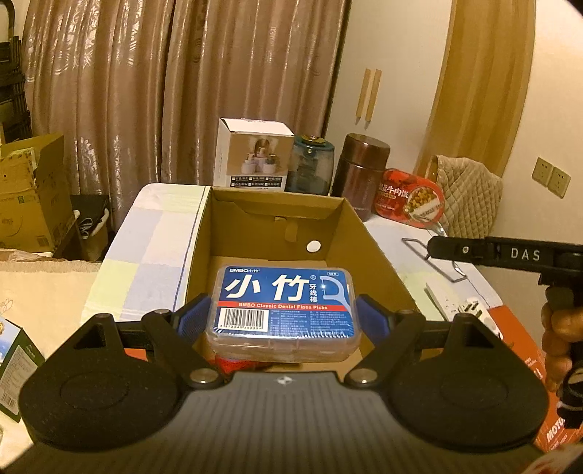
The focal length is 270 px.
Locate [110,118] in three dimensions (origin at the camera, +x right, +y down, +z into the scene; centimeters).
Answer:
(-93.9, -61.3, 116.4)

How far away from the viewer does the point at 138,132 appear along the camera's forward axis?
1.26m

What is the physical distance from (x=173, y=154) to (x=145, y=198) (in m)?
0.84

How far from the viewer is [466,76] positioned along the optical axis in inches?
23.32

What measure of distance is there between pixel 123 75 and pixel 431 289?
1.55m

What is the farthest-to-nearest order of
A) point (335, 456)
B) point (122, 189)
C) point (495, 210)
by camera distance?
point (122, 189) → point (495, 210) → point (335, 456)

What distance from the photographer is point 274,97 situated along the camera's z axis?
1292 millimetres

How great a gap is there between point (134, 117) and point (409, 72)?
4.301ft

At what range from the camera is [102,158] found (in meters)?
1.29

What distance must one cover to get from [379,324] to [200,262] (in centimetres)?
23.4

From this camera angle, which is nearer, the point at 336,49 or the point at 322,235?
the point at 322,235

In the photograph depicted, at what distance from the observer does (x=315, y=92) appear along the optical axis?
1.35m

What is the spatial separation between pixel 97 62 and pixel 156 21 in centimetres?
38.1

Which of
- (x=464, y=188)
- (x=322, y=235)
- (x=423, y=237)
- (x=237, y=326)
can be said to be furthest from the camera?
(x=464, y=188)

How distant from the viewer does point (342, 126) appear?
1.24 meters

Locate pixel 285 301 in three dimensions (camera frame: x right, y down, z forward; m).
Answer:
(0.001, 0.037, 0.141)

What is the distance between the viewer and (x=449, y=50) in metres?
0.54

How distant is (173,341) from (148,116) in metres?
1.49

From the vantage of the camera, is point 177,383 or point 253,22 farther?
point 253,22

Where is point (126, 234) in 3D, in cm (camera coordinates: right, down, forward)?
(-29.4, 0.7, 44.8)

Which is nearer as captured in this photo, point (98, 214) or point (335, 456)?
point (335, 456)

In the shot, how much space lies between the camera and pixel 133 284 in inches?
14.17

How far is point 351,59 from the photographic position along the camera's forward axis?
1107 millimetres
